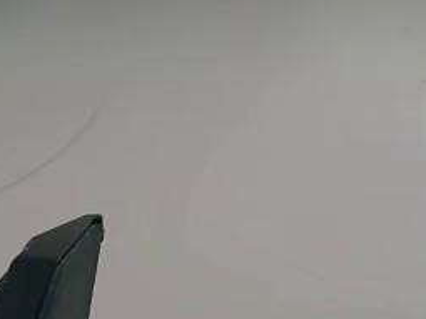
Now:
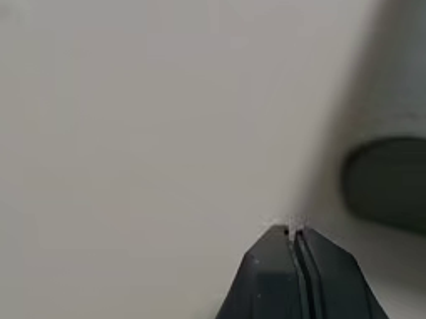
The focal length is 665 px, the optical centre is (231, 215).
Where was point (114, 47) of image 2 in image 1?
out of view
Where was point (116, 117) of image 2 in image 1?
out of view
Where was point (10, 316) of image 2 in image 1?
out of view
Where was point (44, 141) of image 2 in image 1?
out of view
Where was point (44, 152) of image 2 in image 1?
out of view
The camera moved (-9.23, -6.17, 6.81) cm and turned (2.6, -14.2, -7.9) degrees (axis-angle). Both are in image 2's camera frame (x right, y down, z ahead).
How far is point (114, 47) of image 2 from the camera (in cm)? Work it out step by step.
Same point in image 1: out of view, so can't triangulate
Depth ≈ 18.5 cm
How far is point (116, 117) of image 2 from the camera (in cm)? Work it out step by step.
Same point in image 1: out of view, so can't triangulate
Depth ≈ 16.8 cm
